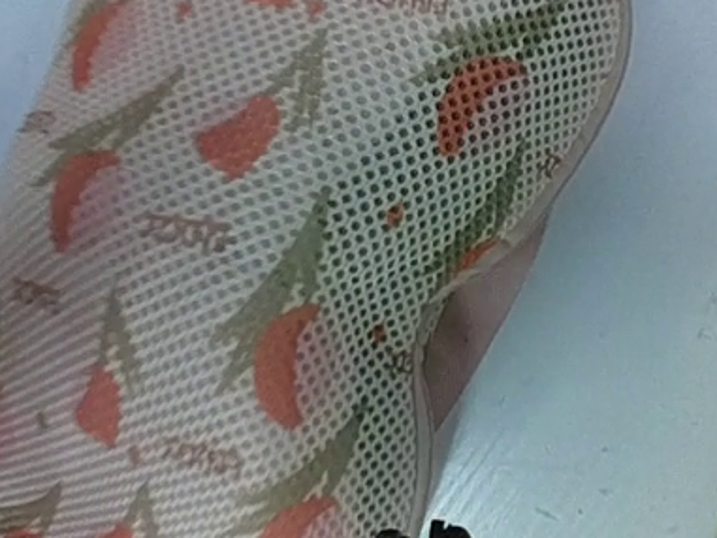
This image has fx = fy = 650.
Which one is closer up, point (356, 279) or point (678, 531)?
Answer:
point (356, 279)
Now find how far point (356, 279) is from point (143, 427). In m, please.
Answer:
0.066
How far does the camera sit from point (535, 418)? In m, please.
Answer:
0.202
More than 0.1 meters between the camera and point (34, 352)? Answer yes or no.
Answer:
yes
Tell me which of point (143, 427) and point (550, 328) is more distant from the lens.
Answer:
point (550, 328)
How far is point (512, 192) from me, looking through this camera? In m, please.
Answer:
0.164
